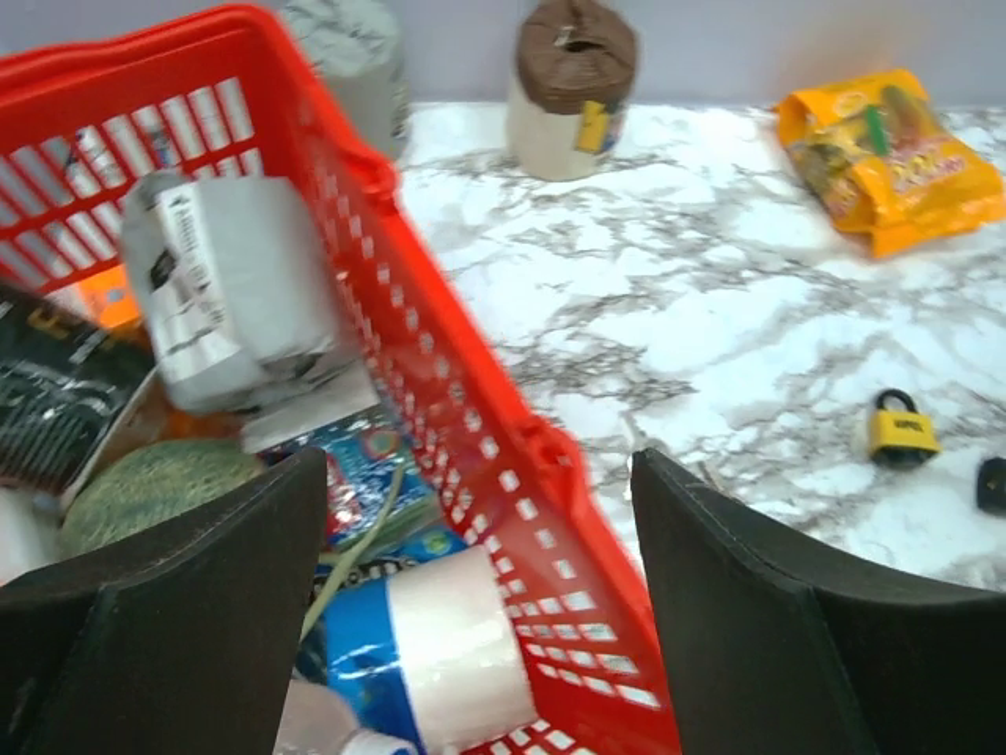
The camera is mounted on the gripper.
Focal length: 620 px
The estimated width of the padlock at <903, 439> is 4.8 centimetres.
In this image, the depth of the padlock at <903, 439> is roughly 50.0 centimetres.
